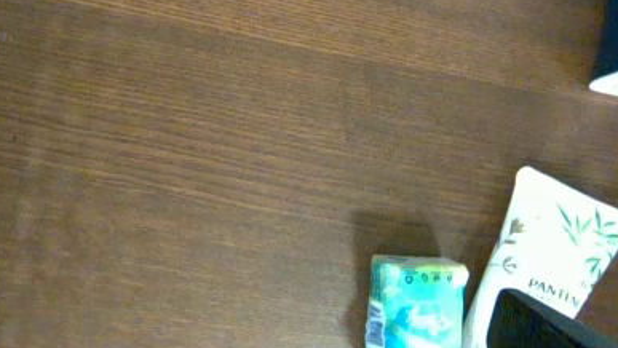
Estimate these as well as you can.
gripper to the green packet at pixel [415, 304]: go left or go right?

Right

Is the tube at pixel [564, 233] sitting left or right of the fingertips?

Right

Robot, how far forward along the gripper's pointing direction is the tube at pixel [564, 233] from your fingertips? A rough figure will do.

7 inches

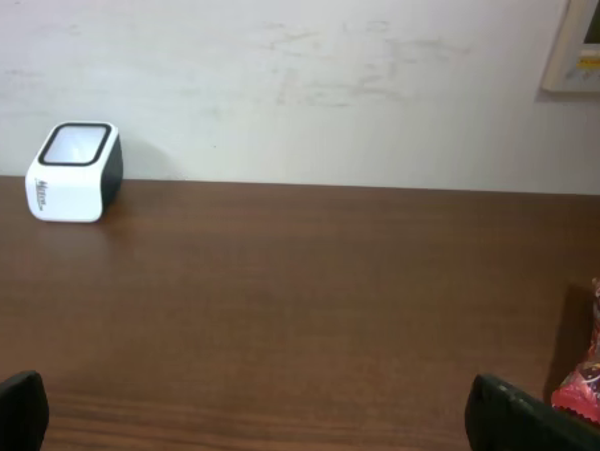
gripper to the packet at pixel [592, 395]: go left or go right?

Right

Robot, how far forward along the gripper's pointing direction is the packet at pixel [592, 395] from your fingertips? A rough figure will do.

5 inches

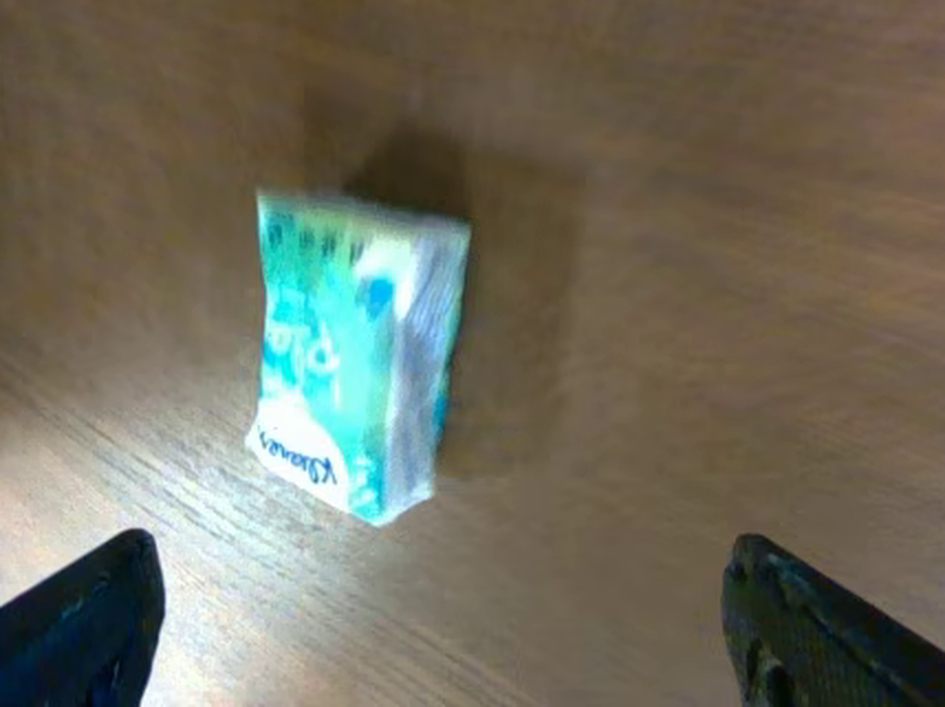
gripper to the green packet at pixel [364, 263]: go left or go right?

Left

Robot, how far forward along the gripper's pointing direction is the green packet from your fingertips? A rough figure will do.

3 inches

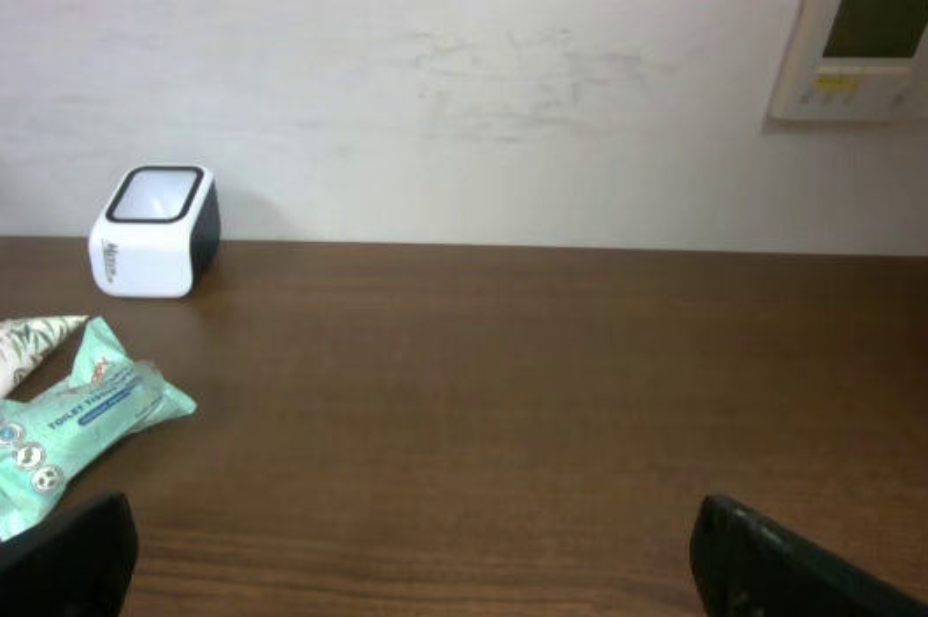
gripper to the green packet at pixel [32, 440]: go left or go right?

Left

Robot, how far forward along the gripper's pointing direction is the green packet at pixel [32, 440] from your fingertips? A rough figure will do.

6 inches

